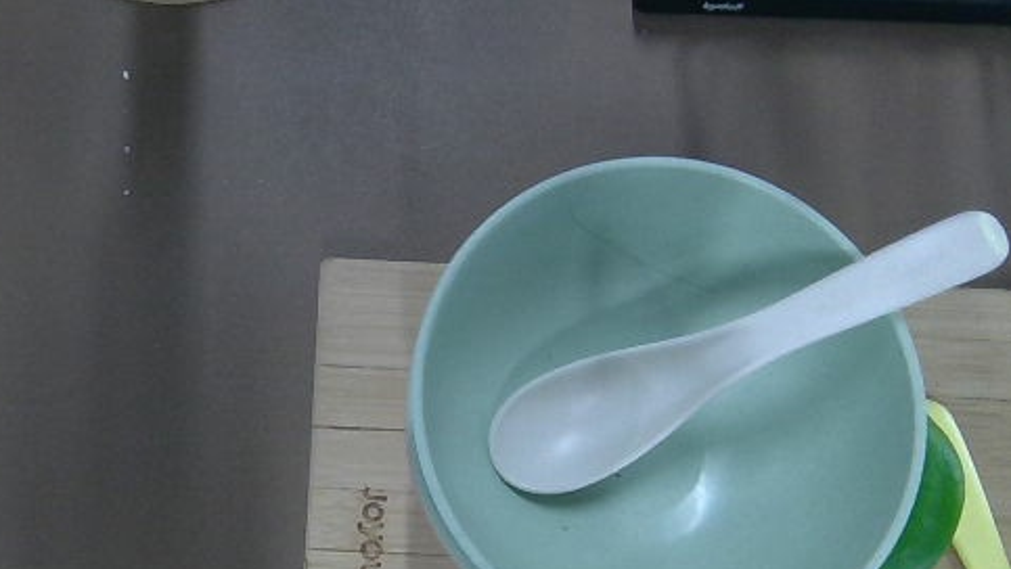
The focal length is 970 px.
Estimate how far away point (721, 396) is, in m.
0.306
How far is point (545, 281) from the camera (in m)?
0.296
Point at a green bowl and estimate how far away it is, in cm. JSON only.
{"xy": [754, 524], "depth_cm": 29.2}
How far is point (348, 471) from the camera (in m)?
0.356
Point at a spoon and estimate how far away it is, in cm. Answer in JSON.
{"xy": [574, 425], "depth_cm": 29.4}
